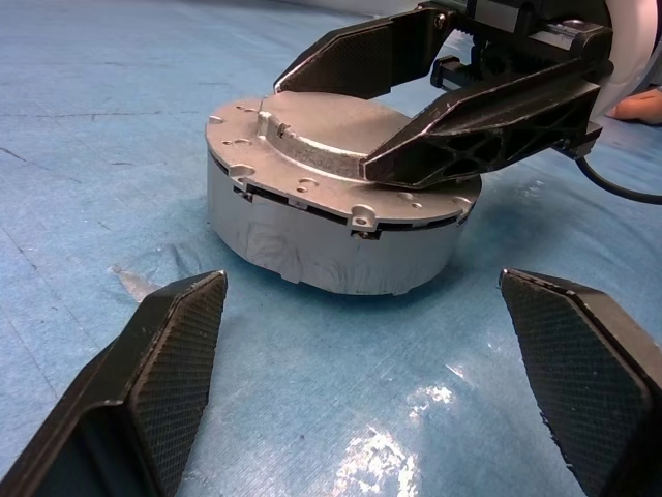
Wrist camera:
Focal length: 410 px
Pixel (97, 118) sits 192 mm from the camera.
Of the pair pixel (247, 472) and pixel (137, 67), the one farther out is pixel (137, 67).
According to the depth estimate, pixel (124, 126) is 191 mm from the camera.
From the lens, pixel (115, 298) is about 109 mm away.
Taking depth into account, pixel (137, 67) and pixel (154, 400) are 265 mm apart.
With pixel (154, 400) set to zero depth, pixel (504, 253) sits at 106 mm.
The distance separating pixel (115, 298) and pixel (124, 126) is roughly 116 mm.
